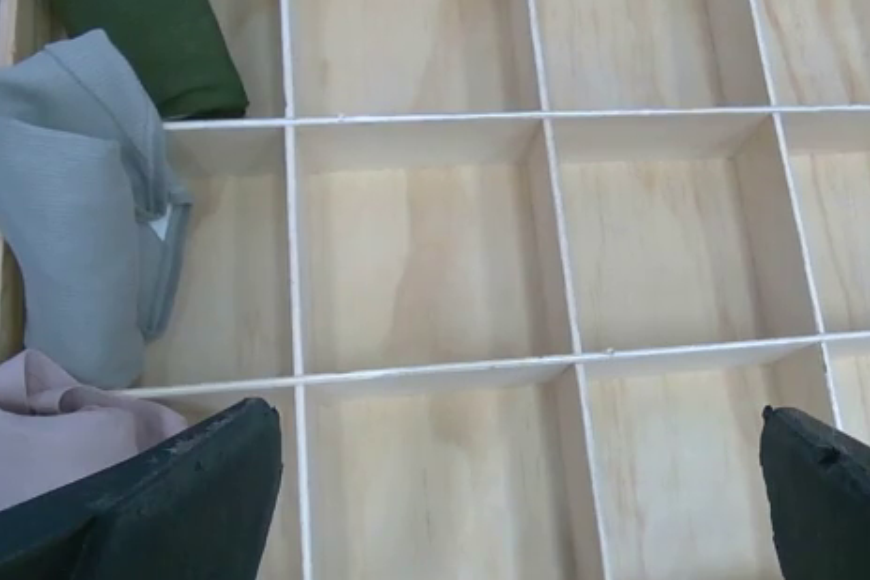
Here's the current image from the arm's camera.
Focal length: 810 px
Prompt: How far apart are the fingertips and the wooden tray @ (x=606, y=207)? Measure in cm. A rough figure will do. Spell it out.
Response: twenty-six centimetres

